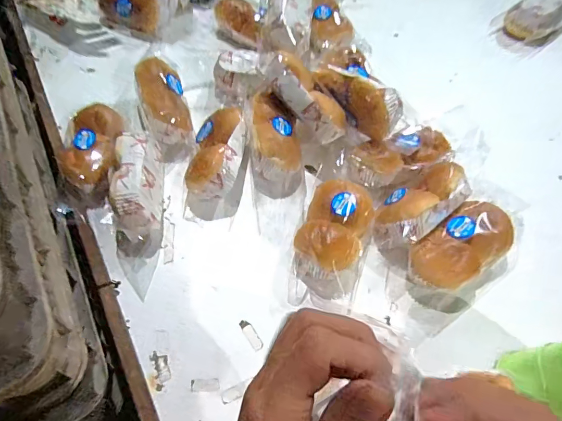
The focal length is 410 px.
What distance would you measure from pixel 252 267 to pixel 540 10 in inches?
27.44

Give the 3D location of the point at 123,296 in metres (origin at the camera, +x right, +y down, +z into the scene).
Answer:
(-0.188, 0.103, 0.466)

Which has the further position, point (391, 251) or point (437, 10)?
point (437, 10)

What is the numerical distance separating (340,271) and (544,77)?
55.7cm

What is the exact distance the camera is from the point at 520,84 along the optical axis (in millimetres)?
763

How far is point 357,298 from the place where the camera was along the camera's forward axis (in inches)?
19.48

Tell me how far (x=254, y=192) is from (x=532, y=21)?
613 mm

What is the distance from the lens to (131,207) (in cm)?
46.5

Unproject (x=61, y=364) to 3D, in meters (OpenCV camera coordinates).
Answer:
(-0.197, 0.138, 0.344)

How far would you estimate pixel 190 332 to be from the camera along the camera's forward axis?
0.46m

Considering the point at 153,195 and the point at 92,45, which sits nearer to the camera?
the point at 153,195

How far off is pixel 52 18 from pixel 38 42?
0.08 meters

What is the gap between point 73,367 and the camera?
1.169 ft

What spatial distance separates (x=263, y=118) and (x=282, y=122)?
2.8cm

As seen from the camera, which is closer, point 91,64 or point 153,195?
point 153,195

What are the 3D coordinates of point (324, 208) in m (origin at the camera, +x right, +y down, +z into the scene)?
(0.050, -0.001, 0.515)

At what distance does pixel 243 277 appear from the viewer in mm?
501

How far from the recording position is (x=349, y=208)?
0.52 metres

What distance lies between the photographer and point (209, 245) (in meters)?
0.52

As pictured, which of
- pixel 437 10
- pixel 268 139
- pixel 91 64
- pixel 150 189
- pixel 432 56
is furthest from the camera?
pixel 437 10

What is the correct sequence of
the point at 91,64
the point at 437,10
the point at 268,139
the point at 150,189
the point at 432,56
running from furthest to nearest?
the point at 437,10, the point at 432,56, the point at 91,64, the point at 268,139, the point at 150,189

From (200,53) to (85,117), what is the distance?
0.24 meters

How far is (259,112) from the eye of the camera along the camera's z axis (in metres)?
0.58
